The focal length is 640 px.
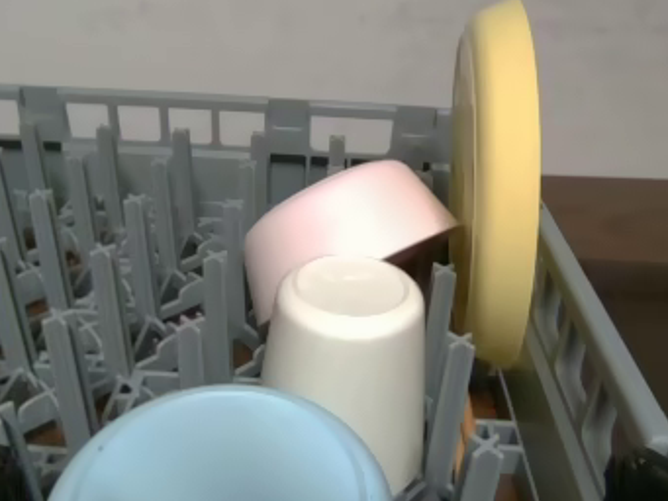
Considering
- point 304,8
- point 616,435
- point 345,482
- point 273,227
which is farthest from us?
point 304,8

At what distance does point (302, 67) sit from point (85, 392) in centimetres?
38.6

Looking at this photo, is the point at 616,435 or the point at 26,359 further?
the point at 26,359

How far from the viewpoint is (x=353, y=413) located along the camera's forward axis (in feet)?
0.777

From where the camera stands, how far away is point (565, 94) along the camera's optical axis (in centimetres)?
59.2

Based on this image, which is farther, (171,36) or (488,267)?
(171,36)

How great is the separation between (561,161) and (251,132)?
30.7 centimetres

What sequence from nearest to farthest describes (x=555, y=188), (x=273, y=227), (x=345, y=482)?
(x=345, y=482) → (x=273, y=227) → (x=555, y=188)

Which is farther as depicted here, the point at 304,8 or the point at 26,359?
the point at 304,8

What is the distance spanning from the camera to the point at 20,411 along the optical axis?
29.8 centimetres

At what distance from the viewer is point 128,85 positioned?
1.902 ft

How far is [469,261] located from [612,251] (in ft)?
0.930

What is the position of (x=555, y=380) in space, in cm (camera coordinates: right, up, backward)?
(9.7, -5.7, -28.2)

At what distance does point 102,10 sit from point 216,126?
0.174 metres

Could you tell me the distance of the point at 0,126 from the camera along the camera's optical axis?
489 mm

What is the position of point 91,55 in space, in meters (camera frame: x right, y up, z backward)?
(-0.219, 0.175, -0.566)

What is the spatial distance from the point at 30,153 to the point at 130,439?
1.218ft

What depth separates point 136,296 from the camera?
0.377m

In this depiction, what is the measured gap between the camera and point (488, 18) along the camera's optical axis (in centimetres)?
27.1

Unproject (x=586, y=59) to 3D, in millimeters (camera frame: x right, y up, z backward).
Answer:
(225, 170, -577)

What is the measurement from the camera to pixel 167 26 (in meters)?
0.556

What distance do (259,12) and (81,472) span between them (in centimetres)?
46.4

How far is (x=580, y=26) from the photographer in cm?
56.4
